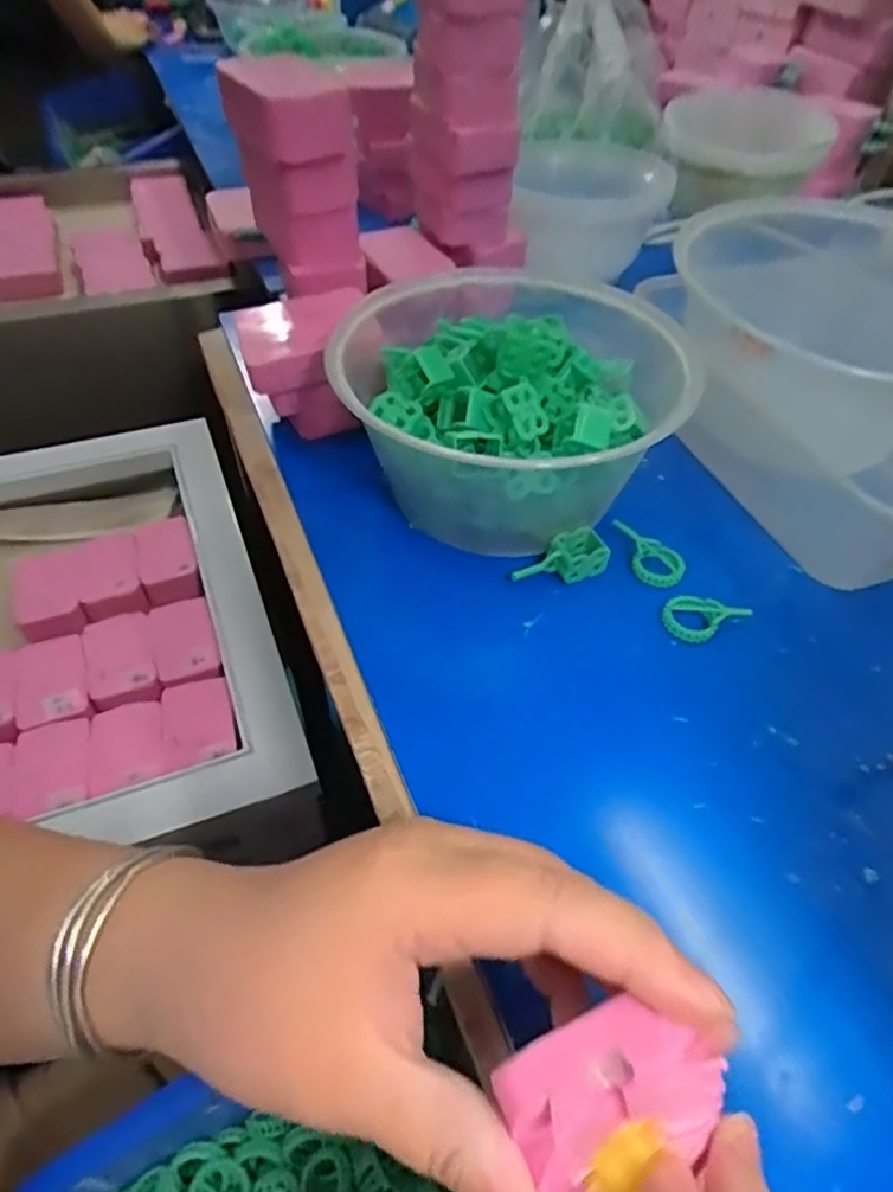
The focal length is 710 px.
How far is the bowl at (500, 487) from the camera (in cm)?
35.2
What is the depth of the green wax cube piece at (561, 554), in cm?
33.1
